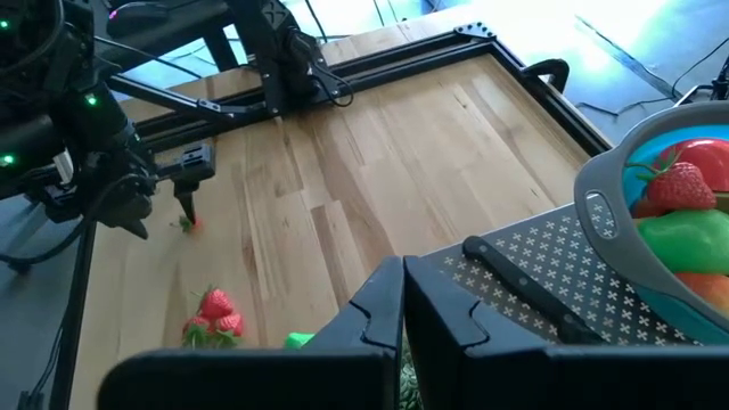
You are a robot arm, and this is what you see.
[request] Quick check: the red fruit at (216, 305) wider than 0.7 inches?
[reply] yes
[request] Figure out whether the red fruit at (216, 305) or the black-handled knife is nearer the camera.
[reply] black-handled knife
